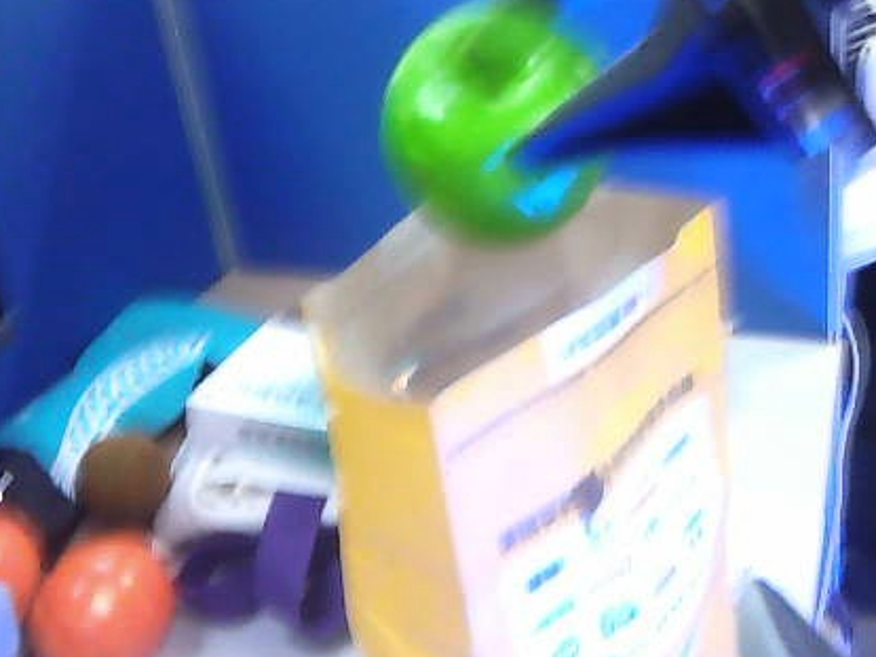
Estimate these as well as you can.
- Is the bag at (551,501) positioned to the left or right of the gripper in this frame?
- Right.
- How much more forward travel do the fingers need to be level with the bag at (551,501)? [centimeters] Round it. Say it as you would aloud.
- Seventeen centimetres.
